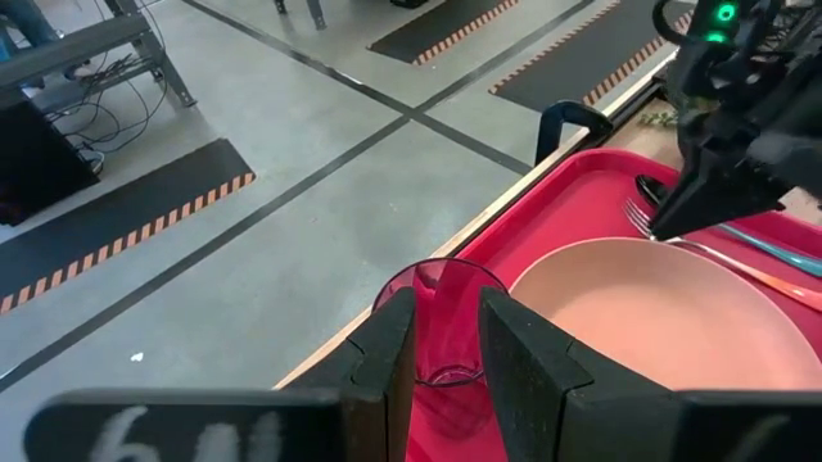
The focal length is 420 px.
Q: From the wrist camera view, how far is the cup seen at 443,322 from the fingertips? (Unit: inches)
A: Approx. 8.2 inches.
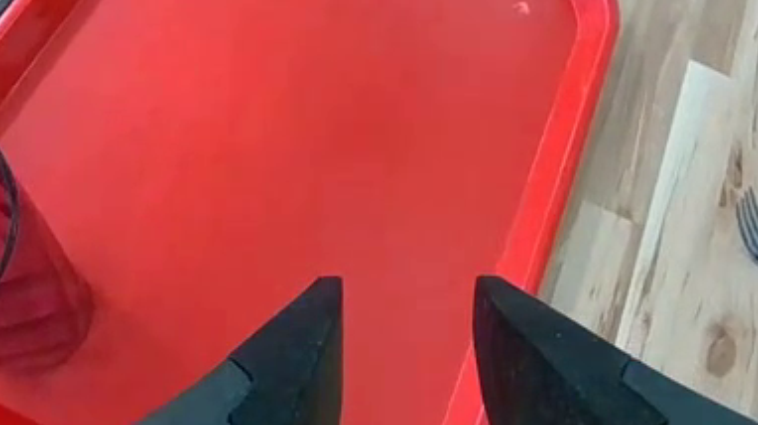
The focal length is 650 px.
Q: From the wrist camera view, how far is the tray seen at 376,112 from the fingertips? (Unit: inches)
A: Approx. 12.7 inches.
